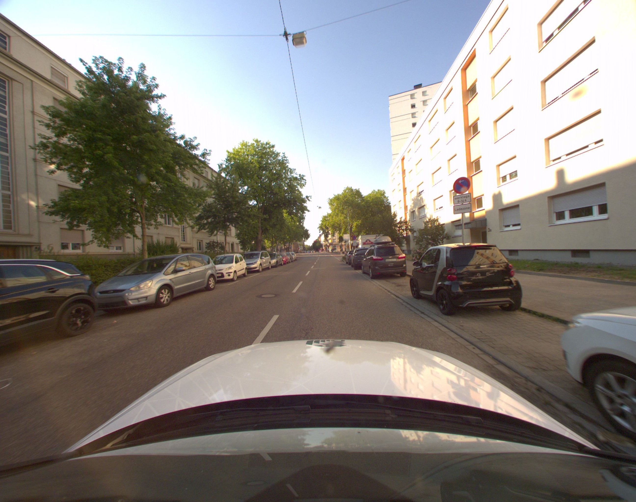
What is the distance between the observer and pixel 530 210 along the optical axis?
1253cm

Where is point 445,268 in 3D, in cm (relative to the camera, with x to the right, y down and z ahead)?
(271, 41, 525)

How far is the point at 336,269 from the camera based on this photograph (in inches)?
753

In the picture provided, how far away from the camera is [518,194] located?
1326 cm

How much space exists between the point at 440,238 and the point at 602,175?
41.6ft

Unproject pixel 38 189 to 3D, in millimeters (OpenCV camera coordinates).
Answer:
(-18379, -3829, 15406)

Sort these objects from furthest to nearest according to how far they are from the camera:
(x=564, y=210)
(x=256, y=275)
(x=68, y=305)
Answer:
(x=256, y=275)
(x=564, y=210)
(x=68, y=305)

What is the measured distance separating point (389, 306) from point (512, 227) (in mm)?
12796

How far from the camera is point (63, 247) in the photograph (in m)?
16.7

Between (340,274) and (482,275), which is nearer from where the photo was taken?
(482,275)

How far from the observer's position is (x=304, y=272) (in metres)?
16.6

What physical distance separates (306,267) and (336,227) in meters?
42.8

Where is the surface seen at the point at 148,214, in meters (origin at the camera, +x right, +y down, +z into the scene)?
(-11.01, -2.19, 15.04)

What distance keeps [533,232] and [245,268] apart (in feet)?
53.7

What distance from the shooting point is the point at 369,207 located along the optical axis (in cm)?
6823

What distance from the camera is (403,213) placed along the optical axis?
122ft

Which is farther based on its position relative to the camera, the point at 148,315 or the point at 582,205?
the point at 582,205

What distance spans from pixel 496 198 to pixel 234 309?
16.8 metres

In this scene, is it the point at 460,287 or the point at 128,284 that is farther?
the point at 128,284

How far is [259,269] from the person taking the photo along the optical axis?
711 inches

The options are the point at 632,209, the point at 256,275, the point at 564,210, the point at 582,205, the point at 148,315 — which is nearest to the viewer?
the point at 148,315

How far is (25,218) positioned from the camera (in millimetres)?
14716

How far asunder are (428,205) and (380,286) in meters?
20.5
